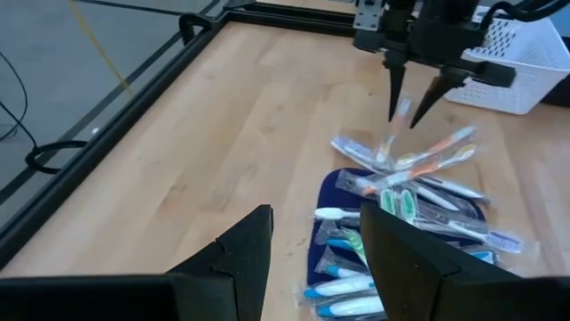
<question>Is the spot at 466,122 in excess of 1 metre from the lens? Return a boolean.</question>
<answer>false</answer>
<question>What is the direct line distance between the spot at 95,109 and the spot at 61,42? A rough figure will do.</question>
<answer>1.0 metres</answer>
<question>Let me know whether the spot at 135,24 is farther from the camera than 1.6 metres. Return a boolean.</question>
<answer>true</answer>
